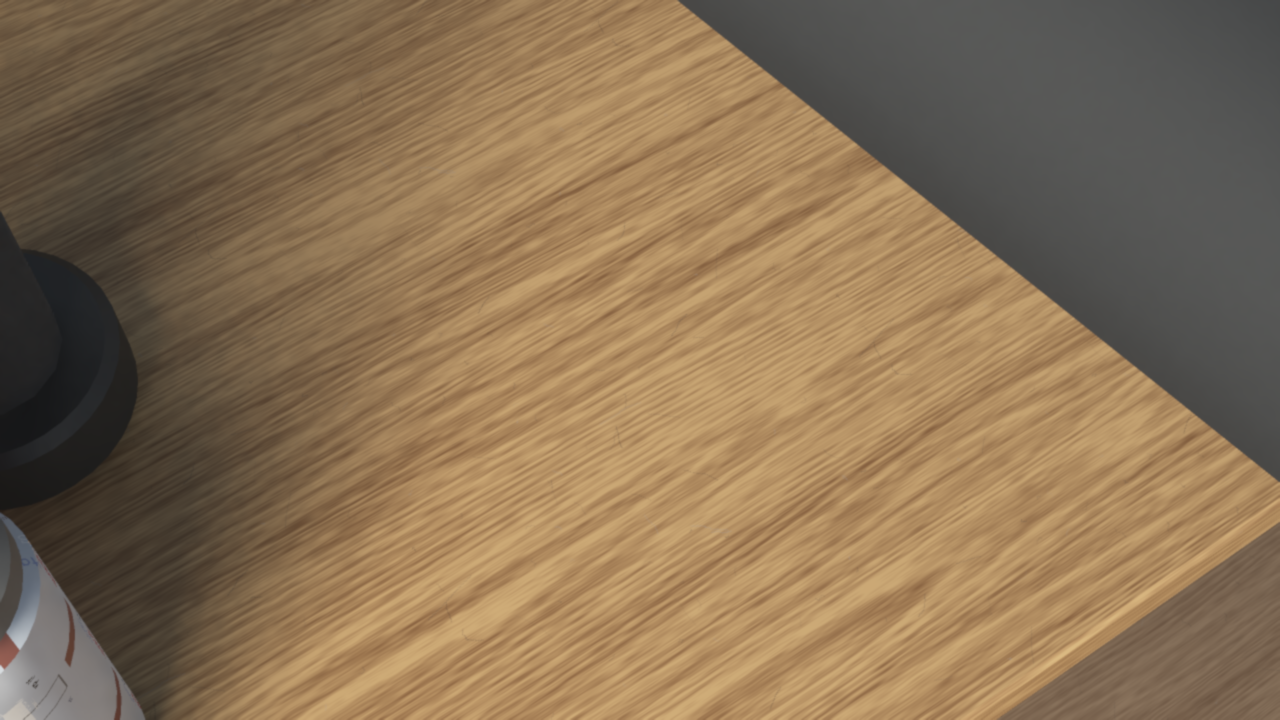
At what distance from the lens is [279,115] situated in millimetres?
709

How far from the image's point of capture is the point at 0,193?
2.265ft

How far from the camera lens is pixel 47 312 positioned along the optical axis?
23.74 inches

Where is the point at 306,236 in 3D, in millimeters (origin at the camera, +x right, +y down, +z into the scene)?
(-123, -46, 682)

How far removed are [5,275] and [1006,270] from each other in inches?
13.66

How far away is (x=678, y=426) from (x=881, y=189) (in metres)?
0.13

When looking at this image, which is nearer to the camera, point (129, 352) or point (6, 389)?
point (6, 389)

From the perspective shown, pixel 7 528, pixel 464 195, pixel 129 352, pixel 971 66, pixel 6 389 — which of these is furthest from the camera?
pixel 464 195

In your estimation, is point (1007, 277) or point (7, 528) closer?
point (7, 528)

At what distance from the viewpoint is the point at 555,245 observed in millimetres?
681

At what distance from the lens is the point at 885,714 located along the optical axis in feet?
1.95

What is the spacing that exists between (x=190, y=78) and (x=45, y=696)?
0.30m

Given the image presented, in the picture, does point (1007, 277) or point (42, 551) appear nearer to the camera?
point (42, 551)

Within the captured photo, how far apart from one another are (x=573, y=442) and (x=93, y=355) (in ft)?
0.54

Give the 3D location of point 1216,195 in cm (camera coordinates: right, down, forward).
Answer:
(5.1, -1.5, 16.3)

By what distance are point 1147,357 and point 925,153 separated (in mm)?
30

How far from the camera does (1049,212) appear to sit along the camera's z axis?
0.17 metres

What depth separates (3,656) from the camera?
46.3 centimetres

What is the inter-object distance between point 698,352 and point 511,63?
0.15 m

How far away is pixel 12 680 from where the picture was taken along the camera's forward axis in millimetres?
469

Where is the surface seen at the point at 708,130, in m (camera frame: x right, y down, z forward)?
(0.026, -0.088, 0.707)

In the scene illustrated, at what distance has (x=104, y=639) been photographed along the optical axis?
0.60 meters

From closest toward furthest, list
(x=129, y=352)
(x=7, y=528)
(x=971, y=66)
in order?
(x=971, y=66) → (x=7, y=528) → (x=129, y=352)
